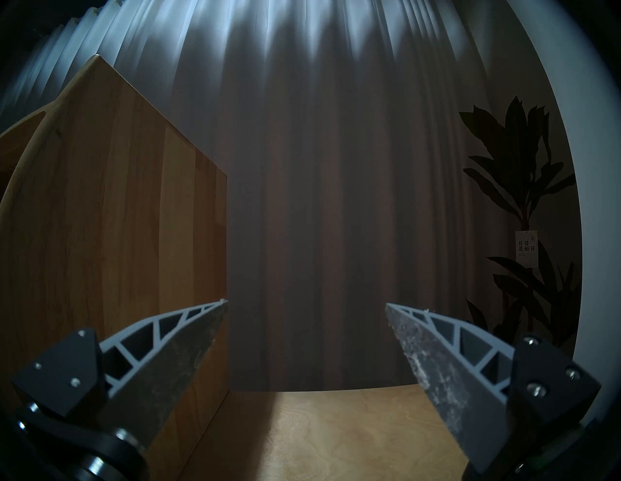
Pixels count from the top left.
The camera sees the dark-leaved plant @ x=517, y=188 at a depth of 62.7 cm.
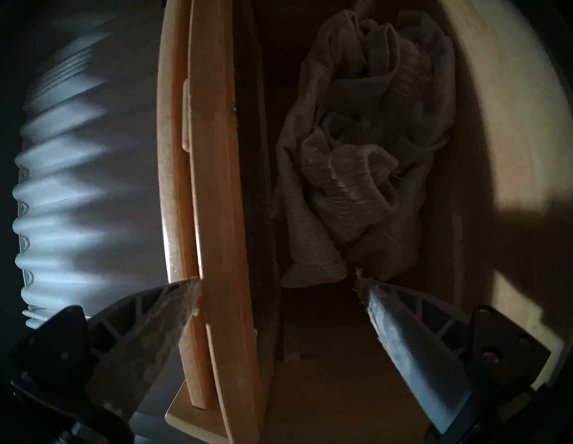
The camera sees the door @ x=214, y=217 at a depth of 10.1 cm.
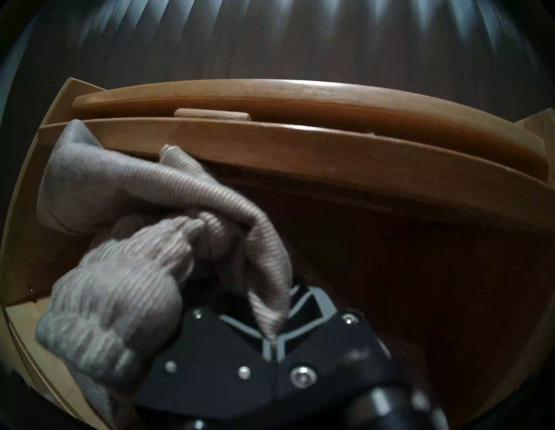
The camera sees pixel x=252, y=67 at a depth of 94.4 cm.
